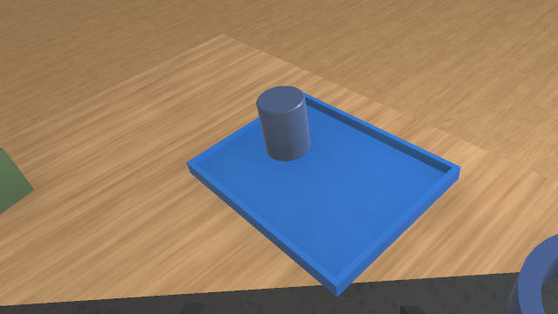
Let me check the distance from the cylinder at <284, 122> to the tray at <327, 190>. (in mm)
52 mm

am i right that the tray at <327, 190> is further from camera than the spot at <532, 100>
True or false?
false

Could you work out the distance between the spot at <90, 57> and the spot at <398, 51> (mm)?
1761 mm

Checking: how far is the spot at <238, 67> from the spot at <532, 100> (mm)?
1587 mm

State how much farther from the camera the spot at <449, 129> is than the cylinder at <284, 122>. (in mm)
1297 mm

